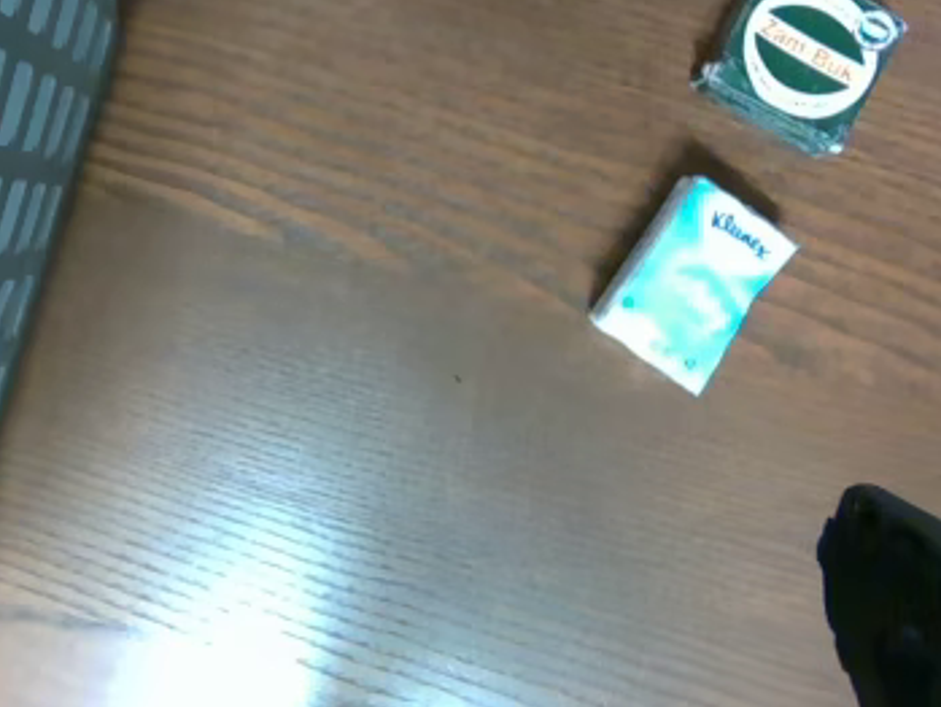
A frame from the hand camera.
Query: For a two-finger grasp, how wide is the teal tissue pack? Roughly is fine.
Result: Best guess: 49 mm.
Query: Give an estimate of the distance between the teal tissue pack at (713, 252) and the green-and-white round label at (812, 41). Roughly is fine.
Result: Roughly 98 mm.
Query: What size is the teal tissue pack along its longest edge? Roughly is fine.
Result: That's around 72 mm.
